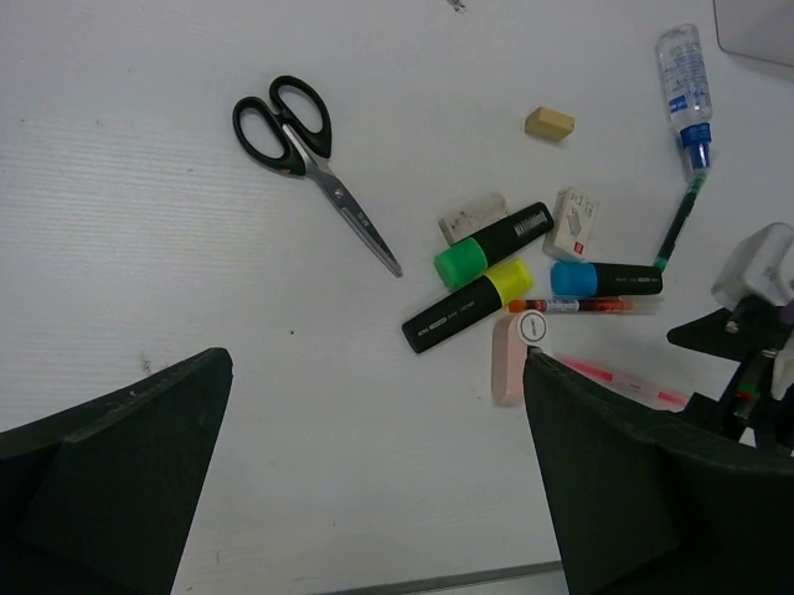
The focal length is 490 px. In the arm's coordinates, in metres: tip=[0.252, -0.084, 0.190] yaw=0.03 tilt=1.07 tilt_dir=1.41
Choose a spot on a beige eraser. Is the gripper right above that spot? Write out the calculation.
Beige eraser: at (550, 124)
Spot straight below the gripper: (294, 371)
Gap right in the image ≈ 0.185 m
Gap up in the image ≈ 0.193 m
Image right, in the arm's axes = (cos(yaw), sin(yaw)) = (cos(0.03), sin(0.03)) = (1.000, 0.030)
Image up, in the arm's axes = (-sin(yaw), cos(yaw)) = (-0.030, 1.000)
Move = gap right × image right + gap up × image up = 0.185 × (1.000, 0.030) + 0.193 × (-0.030, 1.000) = (0.179, 0.199) m
Target = tip + move = (0.252, -0.084) + (0.179, 0.199) = (0.431, 0.115) m
Length of the move = √(0.179² + 0.199²) = 0.268 m
Lined up (within 0.02 m)? 0.268 ≥ 0.02, so no
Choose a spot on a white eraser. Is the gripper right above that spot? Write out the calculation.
White eraser: at (575, 211)
Spot straight below the gripper: (294, 371)
Gap right in the image ≈ 0.209 m
Gap up in the image ≈ 0.127 m
Image right, in the arm's axes = (cos(yaw), sin(yaw)) = (cos(0.03), sin(0.03)) = (1.000, 0.030)
Image up, in the arm's axes = (-sin(yaw), cos(yaw)) = (-0.030, 1.000)
Move = gap right × image right + gap up × image up = 0.209 × (1.000, 0.030) + 0.127 × (-0.030, 1.000) = (0.205, 0.133) m
Target = tip + move = (0.252, -0.084) + (0.205, 0.133) = (0.457, 0.049) m
Length of the move = √(0.205² + 0.133²) = 0.244 m
Lined up (within 0.02 m)? 0.244 ≥ 0.02, so no
